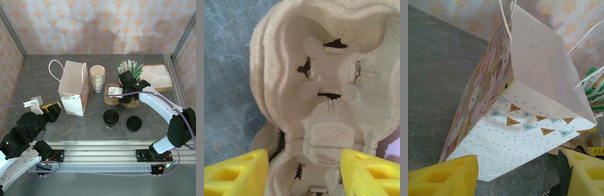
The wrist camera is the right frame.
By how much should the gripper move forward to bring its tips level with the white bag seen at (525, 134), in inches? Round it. ~3 in
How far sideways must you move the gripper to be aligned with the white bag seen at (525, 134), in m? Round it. 0.01 m to the right
